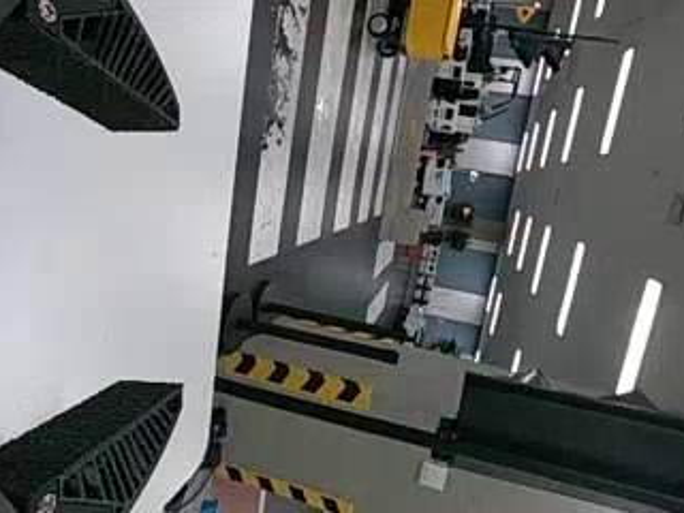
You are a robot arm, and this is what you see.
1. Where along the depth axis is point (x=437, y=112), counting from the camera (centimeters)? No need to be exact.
875 centimeters
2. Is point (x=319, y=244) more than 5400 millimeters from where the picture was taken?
No
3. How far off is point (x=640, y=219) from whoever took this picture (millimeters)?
4216 millimeters
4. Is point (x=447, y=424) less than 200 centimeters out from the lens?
Yes
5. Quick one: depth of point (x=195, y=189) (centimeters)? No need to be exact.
53 centimeters
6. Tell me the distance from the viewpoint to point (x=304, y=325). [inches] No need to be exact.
122 inches
